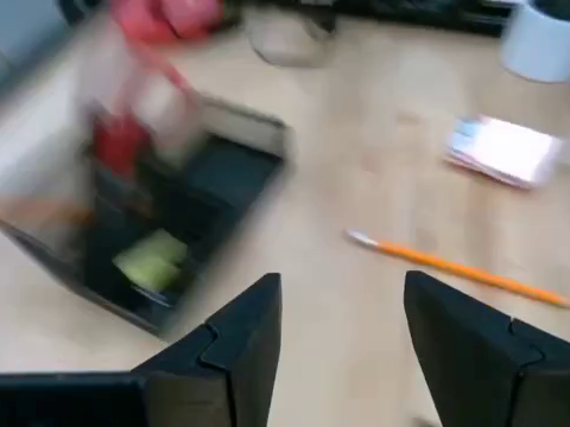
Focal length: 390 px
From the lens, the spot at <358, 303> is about 11.6 inches away.
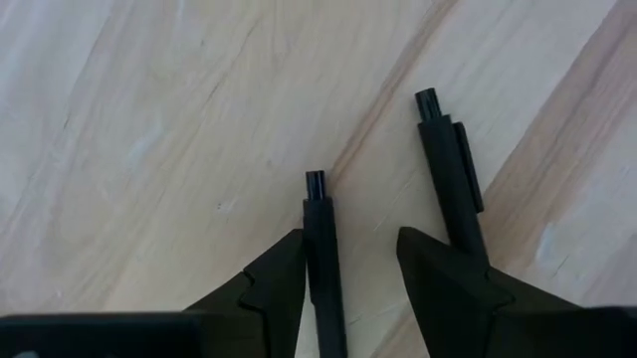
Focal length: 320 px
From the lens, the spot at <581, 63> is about 3.4 inches away.
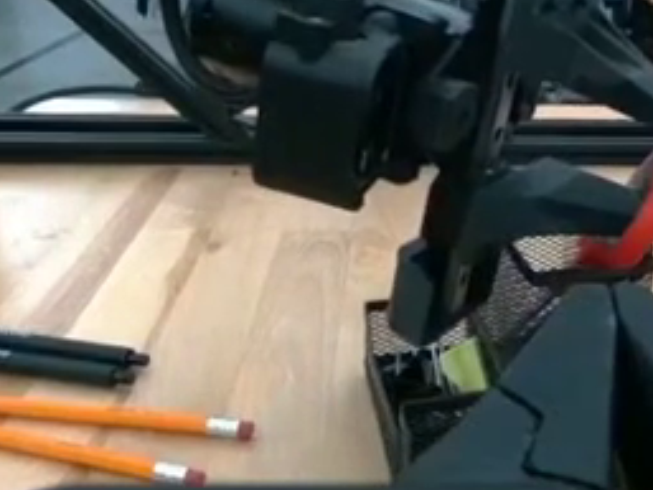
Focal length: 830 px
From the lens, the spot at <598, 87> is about 9.7 inches away.
